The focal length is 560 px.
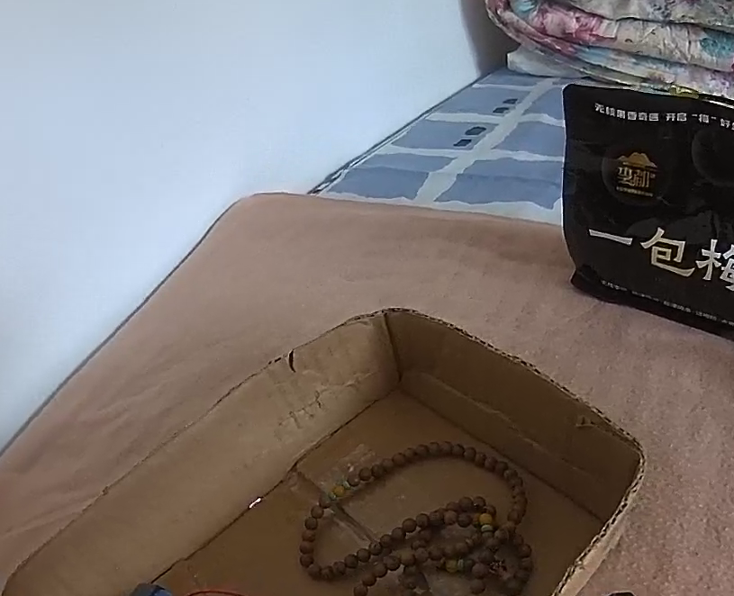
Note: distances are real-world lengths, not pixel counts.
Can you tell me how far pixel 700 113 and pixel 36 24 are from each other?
470 mm

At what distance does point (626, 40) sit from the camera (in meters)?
0.806

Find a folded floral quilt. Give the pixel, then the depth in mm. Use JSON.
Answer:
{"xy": [689, 13], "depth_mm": 730}

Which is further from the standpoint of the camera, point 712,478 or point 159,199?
point 159,199

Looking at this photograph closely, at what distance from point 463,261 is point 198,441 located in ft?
0.834

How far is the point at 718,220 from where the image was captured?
0.285 meters

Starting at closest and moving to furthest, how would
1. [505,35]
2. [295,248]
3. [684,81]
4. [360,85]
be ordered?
1. [295,248]
2. [360,85]
3. [684,81]
4. [505,35]

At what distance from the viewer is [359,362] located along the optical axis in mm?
302

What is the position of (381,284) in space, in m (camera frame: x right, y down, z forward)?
(0.011, -0.011, 0.425)

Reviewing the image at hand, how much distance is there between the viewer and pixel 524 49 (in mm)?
930

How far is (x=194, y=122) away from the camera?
0.513 m

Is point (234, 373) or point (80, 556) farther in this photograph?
point (234, 373)

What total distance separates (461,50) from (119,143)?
0.692 m

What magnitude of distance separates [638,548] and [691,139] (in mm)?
230

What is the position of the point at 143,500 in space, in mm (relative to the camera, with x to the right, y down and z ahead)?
(-109, 93, 239)

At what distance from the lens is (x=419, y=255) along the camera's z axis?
447 mm

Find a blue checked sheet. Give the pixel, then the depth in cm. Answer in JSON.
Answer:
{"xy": [465, 156], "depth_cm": 66.0}

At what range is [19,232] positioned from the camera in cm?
38.2

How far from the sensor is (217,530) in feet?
0.875
